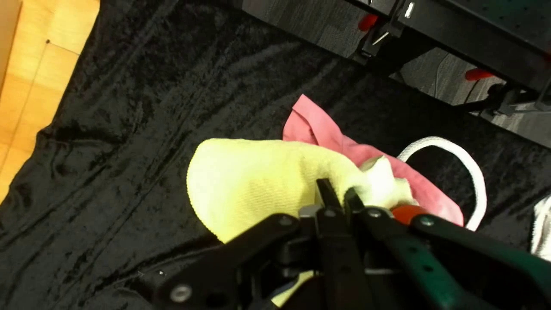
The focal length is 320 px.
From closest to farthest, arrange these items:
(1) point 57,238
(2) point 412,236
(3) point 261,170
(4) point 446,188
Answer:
(2) point 412,236, (3) point 261,170, (1) point 57,238, (4) point 446,188

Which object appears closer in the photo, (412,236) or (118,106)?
(412,236)

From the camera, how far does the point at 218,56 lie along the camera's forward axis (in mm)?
454

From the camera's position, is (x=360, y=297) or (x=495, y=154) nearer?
(x=360, y=297)

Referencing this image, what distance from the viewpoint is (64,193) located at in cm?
43.7

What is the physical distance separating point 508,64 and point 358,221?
0.431m

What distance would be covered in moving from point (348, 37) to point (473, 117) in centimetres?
102.0

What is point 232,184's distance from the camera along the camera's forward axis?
17.6cm

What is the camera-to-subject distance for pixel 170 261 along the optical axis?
17.98 inches

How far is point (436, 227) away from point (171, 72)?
0.419 m

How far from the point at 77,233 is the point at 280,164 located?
1.315ft

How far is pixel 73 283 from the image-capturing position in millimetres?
445

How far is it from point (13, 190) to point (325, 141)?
42.9 cm

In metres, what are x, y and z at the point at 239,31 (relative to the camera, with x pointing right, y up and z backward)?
(-0.054, 0.181, -0.455)

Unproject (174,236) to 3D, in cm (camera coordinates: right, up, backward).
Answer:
(-14.8, -11.5, -45.7)

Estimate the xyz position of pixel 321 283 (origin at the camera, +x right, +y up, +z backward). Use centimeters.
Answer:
(1.2, -3.5, -8.6)

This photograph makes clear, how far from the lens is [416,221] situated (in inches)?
4.76

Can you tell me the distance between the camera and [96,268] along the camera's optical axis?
0.447 m

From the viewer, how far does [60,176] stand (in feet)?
1.426

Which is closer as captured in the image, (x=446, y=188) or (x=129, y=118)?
(x=129, y=118)

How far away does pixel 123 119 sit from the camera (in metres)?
0.446

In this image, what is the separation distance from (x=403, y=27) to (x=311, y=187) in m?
0.309

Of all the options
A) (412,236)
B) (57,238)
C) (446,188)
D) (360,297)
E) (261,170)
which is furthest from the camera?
(446,188)
